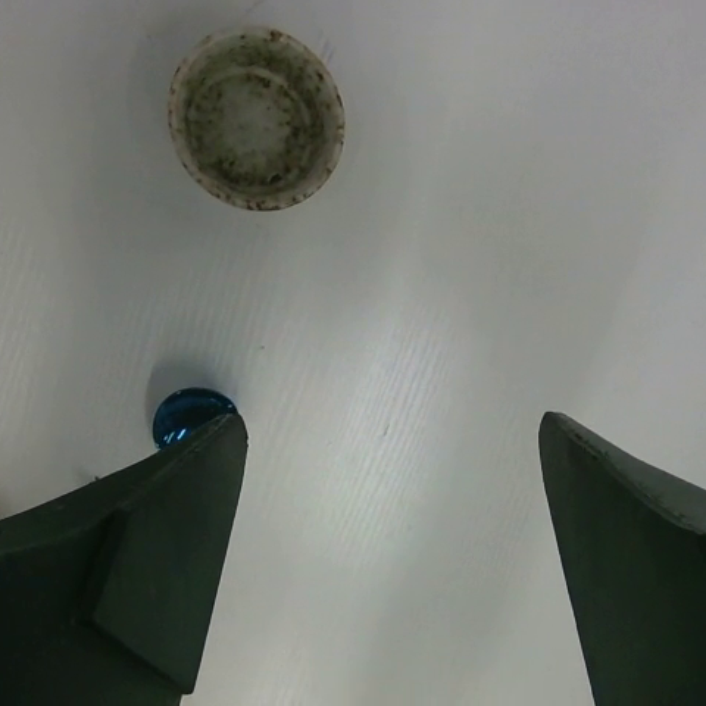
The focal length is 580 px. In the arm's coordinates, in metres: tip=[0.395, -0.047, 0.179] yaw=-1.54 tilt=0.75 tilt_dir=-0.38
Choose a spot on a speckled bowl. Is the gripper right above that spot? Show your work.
Speckled bowl: pixel (256, 109)
Where the gripper would land: (288, 335)
Offset right in the picture ≈ -0.012 m
Offset up in the picture ≈ 0.107 m
Picture right, in the arm's axes = (cos(yaw), sin(yaw)) = (cos(-1.54), sin(-1.54)) = (0.031, -1.000)
Picture up, in the arm's axes = (-sin(yaw), cos(yaw)) = (1.000, 0.031)
Move = offset right * picture right + offset up * picture up = -0.012 * (0.031, -1.000) + 0.107 * (1.000, 0.031) = (0.107, 0.015) m
Goal = tip + move = (0.395, -0.047) + (0.107, 0.015) = (0.502, -0.032) m
Length of the move = sqrt(0.107^2 + 0.015^2) = 0.108 m
Lined up (within 0.02 m)? 0.108 >= 0.02, so no
